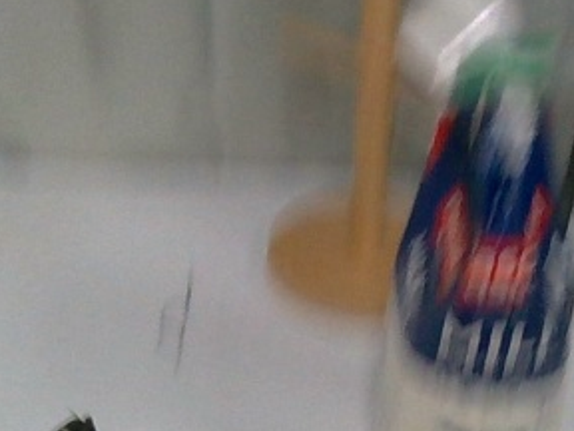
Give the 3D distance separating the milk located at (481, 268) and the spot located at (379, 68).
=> 209 millimeters
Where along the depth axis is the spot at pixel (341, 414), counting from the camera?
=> 410 millimeters
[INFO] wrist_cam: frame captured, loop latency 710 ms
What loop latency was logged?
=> 710 ms
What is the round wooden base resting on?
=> A white surface
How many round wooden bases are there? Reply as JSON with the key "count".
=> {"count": 1}
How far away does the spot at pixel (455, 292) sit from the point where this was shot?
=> 259 millimeters
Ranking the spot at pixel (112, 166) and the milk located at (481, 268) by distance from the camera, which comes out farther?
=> the spot at pixel (112, 166)
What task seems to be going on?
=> The robot may be moving around or reaching for a bottle on a white surface, but the blurry view doesn't make the task certain.
